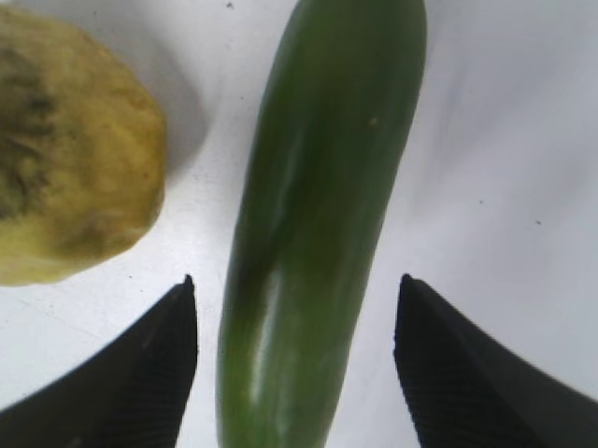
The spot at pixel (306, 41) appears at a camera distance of 11.2 centimeters.
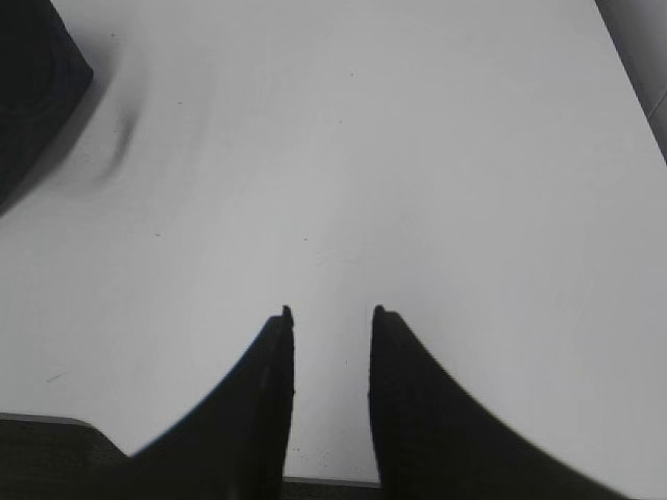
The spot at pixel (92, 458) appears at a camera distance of 30.8 centimeters.
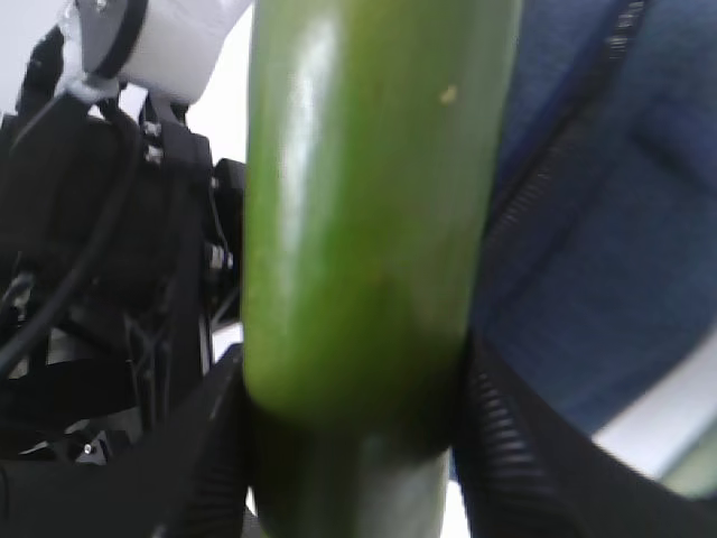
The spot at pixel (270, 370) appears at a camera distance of 9.1 centimeters.
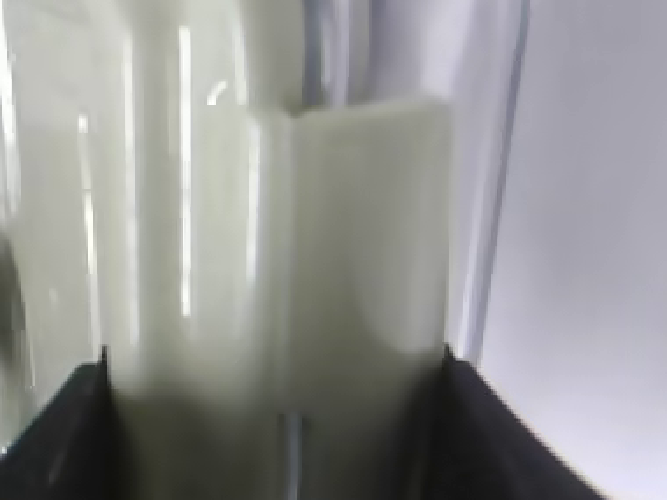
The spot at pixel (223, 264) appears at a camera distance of 9.0 centimeters.
